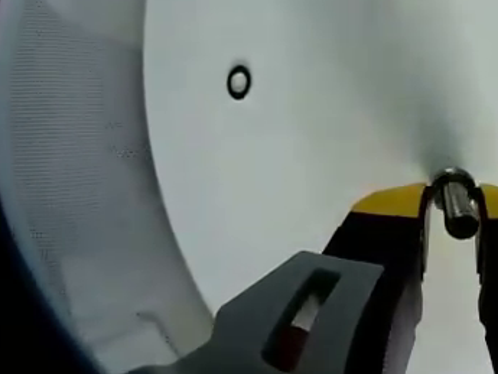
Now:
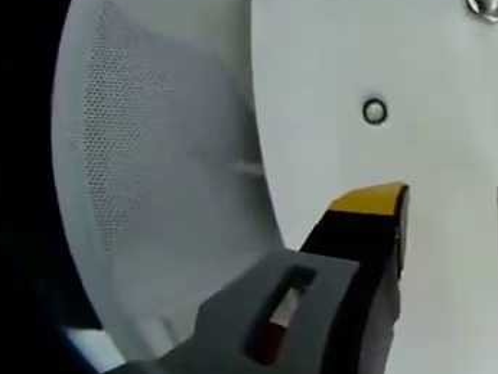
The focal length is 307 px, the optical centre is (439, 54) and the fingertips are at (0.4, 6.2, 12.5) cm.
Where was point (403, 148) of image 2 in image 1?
[268, 126]
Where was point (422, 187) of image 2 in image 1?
[296, 171]
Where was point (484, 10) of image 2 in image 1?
out of view
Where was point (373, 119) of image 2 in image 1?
[237, 93]
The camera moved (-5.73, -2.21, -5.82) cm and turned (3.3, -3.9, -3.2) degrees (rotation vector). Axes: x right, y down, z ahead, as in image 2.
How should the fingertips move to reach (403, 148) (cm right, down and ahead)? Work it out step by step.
In image 1: (268, 126)
Lens distortion: too large to triangulate
Estimated depth ≈ 20.0 cm
Right of the camera ≈ -2.5 cm
Down from the camera ≈ 6.3 cm
Offset = (right, down, depth) - fingertips = (-2.5, 6.3, 20.0) - (0.4, 6.2, 12.5) = (-2.9, 0.1, 7.5) cm
Between the fingers? no
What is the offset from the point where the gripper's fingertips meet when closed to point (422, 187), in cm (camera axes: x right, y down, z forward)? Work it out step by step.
In image 1: (296, 171)
Lens distortion: too large to triangulate
Estimated depth ≈ 19.1 cm
Right of the camera ≈ -1.2 cm
Down from the camera ≈ 8.8 cm
Offset = (right, down, depth) - fingertips = (-1.2, 8.8, 19.1) - (0.4, 6.2, 12.5) = (-1.6, 2.6, 6.6) cm
Between the fingers? no
